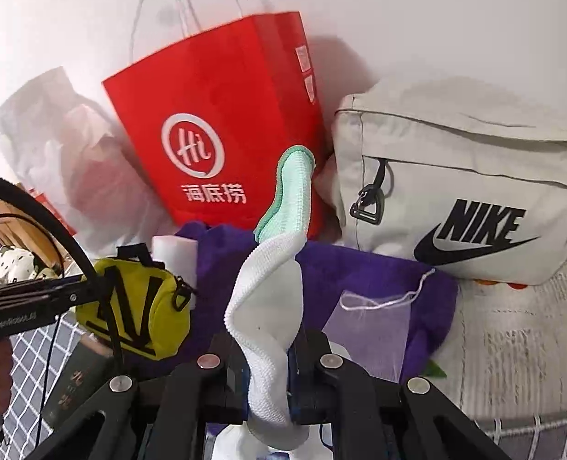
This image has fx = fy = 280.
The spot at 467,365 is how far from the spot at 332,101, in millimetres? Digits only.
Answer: 347
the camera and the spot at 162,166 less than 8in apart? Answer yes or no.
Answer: No
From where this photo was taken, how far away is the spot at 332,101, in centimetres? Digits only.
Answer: 34.4
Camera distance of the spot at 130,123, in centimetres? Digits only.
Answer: 30.1
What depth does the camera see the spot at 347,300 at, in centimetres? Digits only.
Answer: 28.0
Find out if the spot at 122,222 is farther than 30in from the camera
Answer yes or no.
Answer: No
